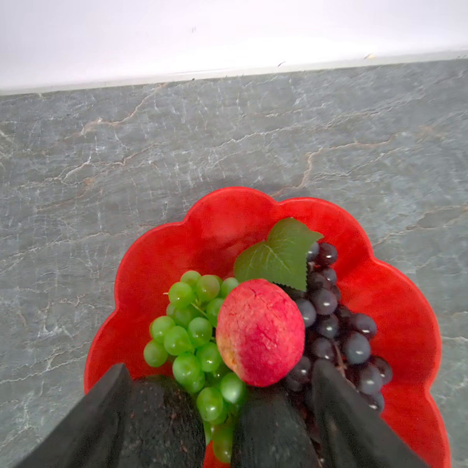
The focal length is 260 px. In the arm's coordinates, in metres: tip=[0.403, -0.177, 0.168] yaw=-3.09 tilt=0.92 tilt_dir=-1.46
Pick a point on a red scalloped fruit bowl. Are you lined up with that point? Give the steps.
Red scalloped fruit bowl: at (232, 218)
Spot straight below the gripper: (221, 376)
Gap right in the picture ≈ 0.013 m
Gap up in the picture ≈ 0.124 m
Picture right, in the arm's axes = (cos(yaw), sin(yaw)) = (cos(-3.09), sin(-3.09)) = (-0.999, -0.052)
Picture up, in the arm's axes = (-sin(yaw), cos(yaw)) = (0.052, -0.999)
Move = gap right × picture right + gap up × picture up = 0.013 × (-0.999, -0.052) + 0.124 × (0.052, -0.999) = (-0.007, -0.125) m
New position = tip + move = (0.403, -0.177) + (-0.007, -0.125) = (0.396, -0.302) m
Distance to move = √((-0.007)² + (-0.125)²) = 0.125 m
Lined up (within 0.02 m)? 0.125 ≥ 0.02, so no
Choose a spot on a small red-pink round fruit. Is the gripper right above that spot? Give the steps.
Small red-pink round fruit: at (261, 322)
Spot straight below the gripper: (221, 376)
Gap right in the picture ≈ 0.025 m
Gap up in the picture ≈ 0.026 m
Picture right, in the arm's axes = (cos(yaw), sin(yaw)) = (cos(-3.09), sin(-3.09)) = (-0.999, -0.052)
Picture up, in the arm's axes = (-sin(yaw), cos(yaw)) = (0.052, -0.999)
Move = gap right × picture right + gap up × picture up = 0.025 × (-0.999, -0.052) + 0.026 × (0.052, -0.999) = (-0.024, -0.027) m
New position = tip + move = (0.403, -0.177) + (-0.024, -0.027) = (0.379, -0.204) m
Distance to move = √((-0.024)² + (-0.027)²) = 0.036 m
Lined up (within 0.02 m)? 0.036 ≥ 0.02, so no
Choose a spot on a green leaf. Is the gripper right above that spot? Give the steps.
Green leaf: at (274, 260)
Spot straight below the gripper: (221, 376)
Gap right in the picture ≈ 0.043 m
Gap up in the picture ≈ 0.073 m
Picture right, in the arm's axes = (cos(yaw), sin(yaw)) = (cos(-3.09), sin(-3.09)) = (-0.999, -0.052)
Picture up, in the arm's axes = (-sin(yaw), cos(yaw)) = (0.052, -0.999)
Move = gap right × picture right + gap up × picture up = 0.043 × (-0.999, -0.052) + 0.073 × (0.052, -0.999) = (-0.039, -0.075) m
New position = tip + move = (0.403, -0.177) + (-0.039, -0.075) = (0.364, -0.252) m
Distance to move = √((-0.039)² + (-0.075)²) = 0.085 m
Lined up (within 0.02 m)? 0.085 ≥ 0.02, so no
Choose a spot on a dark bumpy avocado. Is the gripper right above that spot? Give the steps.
Dark bumpy avocado: at (269, 412)
Spot straight below the gripper: (221, 376)
Gap right in the picture ≈ 0.029 m
Gap up in the picture ≈ -0.018 m
Picture right, in the arm's axes = (cos(yaw), sin(yaw)) = (cos(-3.09), sin(-3.09)) = (-0.999, -0.052)
Picture up, in the arm's axes = (-sin(yaw), cos(yaw)) = (0.052, -0.999)
Move = gap right × picture right + gap up × picture up = 0.029 × (-0.999, -0.052) + (-0.018) × (0.052, -0.999) = (-0.030, 0.016) m
New position = tip + move = (0.403, -0.177) + (-0.030, 0.016) = (0.373, -0.161) m
Distance to move = √((-0.030)² + 0.016²) = 0.034 m
Lined up (within 0.02 m)? 0.034 ≥ 0.02, so no
